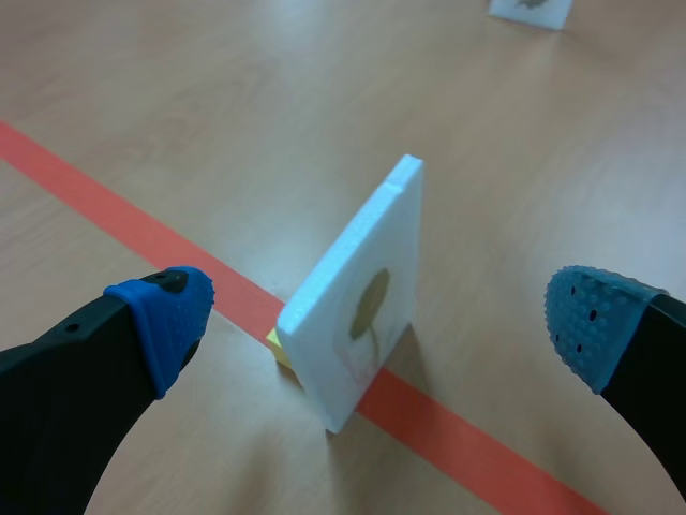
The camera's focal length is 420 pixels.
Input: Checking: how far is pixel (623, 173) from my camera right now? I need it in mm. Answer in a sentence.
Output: The camera is 219 millimetres from pixel (623, 173).
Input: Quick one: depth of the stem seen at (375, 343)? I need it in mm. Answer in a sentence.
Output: It's about 143 millimetres away.
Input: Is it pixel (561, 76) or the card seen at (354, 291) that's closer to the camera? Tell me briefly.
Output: Looks like the card seen at (354, 291).
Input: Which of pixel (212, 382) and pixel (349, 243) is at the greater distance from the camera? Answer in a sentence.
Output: That would be pixel (212, 382).
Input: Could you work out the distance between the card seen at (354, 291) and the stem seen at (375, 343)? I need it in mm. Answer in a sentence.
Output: They're about 43 millimetres apart.
